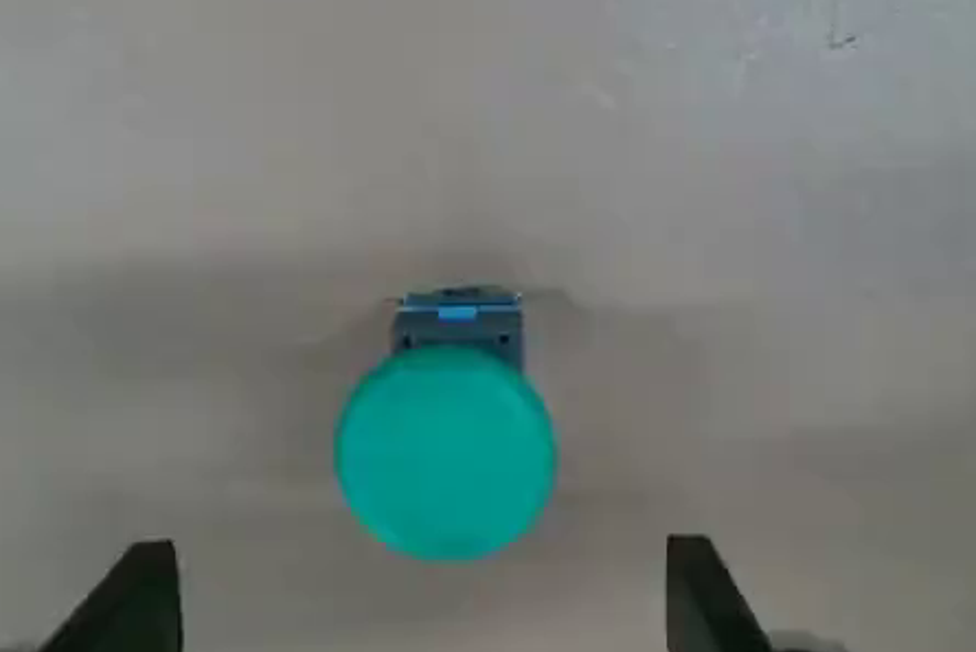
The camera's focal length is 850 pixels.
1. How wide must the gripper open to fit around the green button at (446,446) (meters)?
Close to 0.039 m.
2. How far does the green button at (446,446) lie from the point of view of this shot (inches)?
It's roughly 5.8 in from the lens.
